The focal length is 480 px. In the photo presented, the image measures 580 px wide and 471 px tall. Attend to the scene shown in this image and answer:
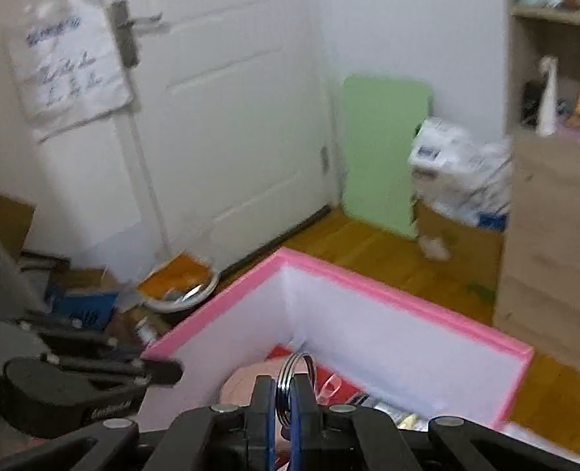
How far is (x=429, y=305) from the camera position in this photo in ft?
1.031

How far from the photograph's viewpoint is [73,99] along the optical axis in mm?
1218

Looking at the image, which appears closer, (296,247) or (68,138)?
(68,138)

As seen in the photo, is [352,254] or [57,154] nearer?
[57,154]

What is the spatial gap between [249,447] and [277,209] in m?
1.835

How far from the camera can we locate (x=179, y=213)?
1594 millimetres

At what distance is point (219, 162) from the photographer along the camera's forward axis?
1650 millimetres

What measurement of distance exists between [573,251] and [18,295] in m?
1.306

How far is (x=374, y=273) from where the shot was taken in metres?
1.717

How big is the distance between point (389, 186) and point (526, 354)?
5.324 feet

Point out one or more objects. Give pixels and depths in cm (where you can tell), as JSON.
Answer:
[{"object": "pink box", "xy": [351, 292], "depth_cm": 35.3}, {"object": "metal key ring", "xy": [290, 371]}]

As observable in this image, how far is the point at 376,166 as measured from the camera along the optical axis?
6.150 feet

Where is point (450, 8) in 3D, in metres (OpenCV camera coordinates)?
(0.510, -0.733, 1.389)

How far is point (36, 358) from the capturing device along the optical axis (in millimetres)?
223

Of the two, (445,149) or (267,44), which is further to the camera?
(267,44)

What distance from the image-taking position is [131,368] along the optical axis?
0.269m

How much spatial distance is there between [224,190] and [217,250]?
0.217 m

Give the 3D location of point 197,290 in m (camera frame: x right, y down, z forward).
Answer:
(-0.255, 0.150, 1.329)
